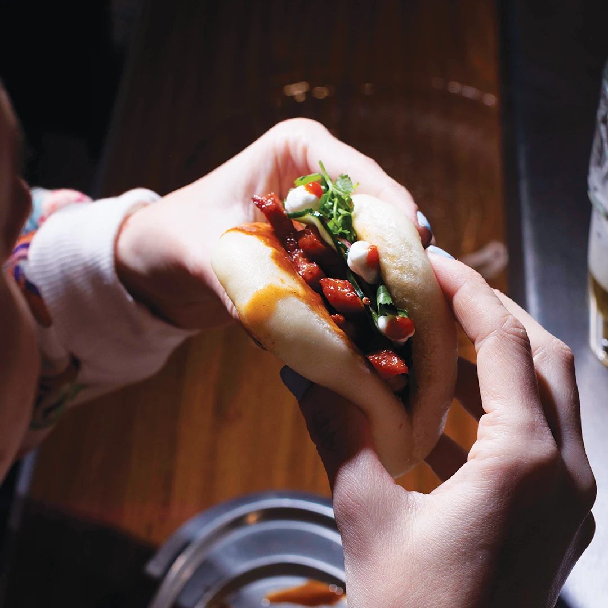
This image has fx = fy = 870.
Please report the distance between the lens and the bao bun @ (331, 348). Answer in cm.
About 27.6 cm.

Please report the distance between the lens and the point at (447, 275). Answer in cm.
About 28.1 cm.

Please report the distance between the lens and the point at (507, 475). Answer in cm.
About 24.6 cm.

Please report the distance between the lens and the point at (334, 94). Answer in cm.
About 32.8 cm.

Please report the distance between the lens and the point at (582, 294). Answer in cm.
About 34.9 cm.

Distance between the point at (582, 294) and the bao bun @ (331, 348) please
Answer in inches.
About 5.0 in.

